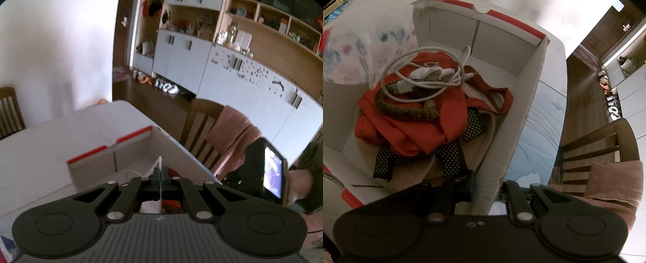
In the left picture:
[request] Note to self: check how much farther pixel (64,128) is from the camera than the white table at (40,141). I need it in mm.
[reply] 63 millimetres
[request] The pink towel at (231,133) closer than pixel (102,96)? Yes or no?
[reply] yes
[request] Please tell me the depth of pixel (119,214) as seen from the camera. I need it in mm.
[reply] 58 millimetres
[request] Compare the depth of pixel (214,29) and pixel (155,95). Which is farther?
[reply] pixel (155,95)
